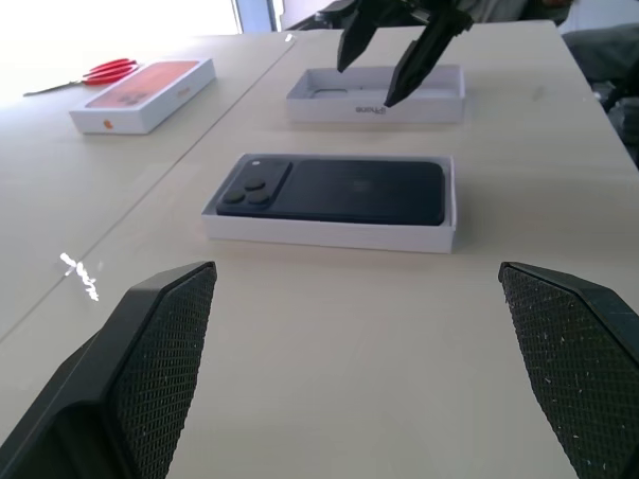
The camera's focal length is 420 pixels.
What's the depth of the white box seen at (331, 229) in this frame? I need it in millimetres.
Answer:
Approx. 272 mm
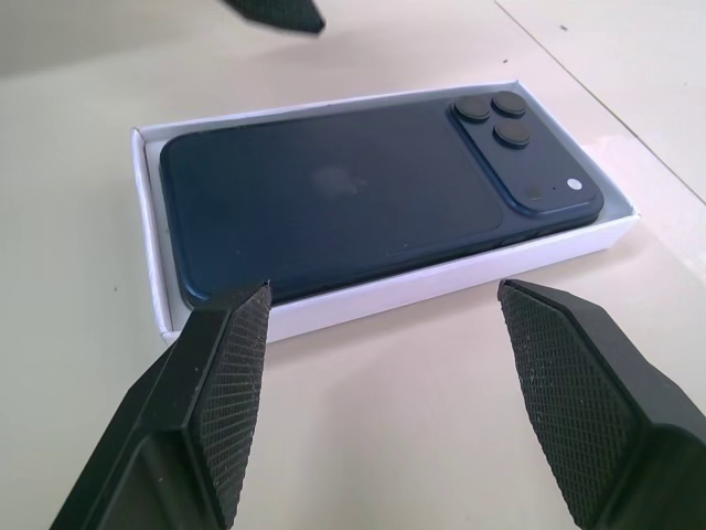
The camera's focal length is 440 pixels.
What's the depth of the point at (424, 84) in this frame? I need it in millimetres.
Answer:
Approx. 239 mm
